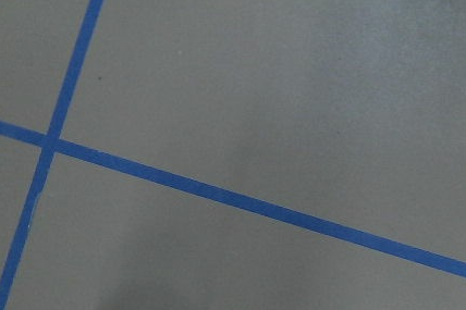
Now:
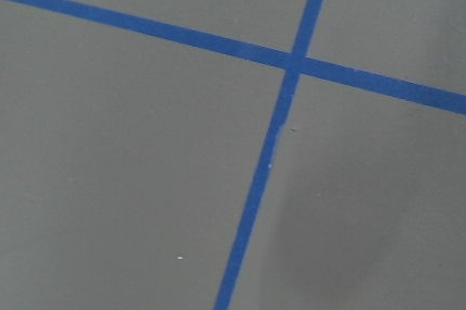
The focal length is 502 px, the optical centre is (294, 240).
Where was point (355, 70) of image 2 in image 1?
[99, 152]
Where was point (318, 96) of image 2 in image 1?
[69, 170]
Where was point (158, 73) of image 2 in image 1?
out of view
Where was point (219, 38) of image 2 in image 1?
out of view
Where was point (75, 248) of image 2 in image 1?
out of view
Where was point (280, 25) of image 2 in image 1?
[37, 111]
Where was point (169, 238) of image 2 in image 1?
out of view
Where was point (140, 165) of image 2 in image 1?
out of view
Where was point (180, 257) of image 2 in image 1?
out of view
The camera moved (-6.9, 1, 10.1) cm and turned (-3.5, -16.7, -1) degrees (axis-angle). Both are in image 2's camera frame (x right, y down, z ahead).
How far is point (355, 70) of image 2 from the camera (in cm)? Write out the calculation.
Same point in image 1: (99, 152)
Lens distortion: small
With the camera's turn undone = (99, 152) rotated by (3.5, 16.7, 1) degrees = (255, 125)
Disparity in x = 255 - 355 = -100 px
Pixels from centre = 255 - 294 = -39 px
Depth = (focal length * move right - pixels from centre * move ahead) / disparity = (502 * (-6.9) - (-39) * 10.1) / (-100) = (-3463.8 - (-393.9)) / (-100) = -3069.9 / (-100) = 30.7 cm
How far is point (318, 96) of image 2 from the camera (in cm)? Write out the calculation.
Same point in image 1: (69, 170)
Lens distortion: small
With the camera's turn undone = (69, 170) rotated by (3.5, 16.7, 1) degrees = (228, 143)
Disparity in x = 228 - 318 = -90 px
Pixels from centre = 228 - 294 = -66 px
Depth = (focal length * move right - pixels from centre * move ahead) / disparity = (502 * (-6.9) - (-66) * 10.1) / (-90) = (-3463.8 - (-666.6)) / (-90) = -2797.2 / (-90) = 31.1 cm
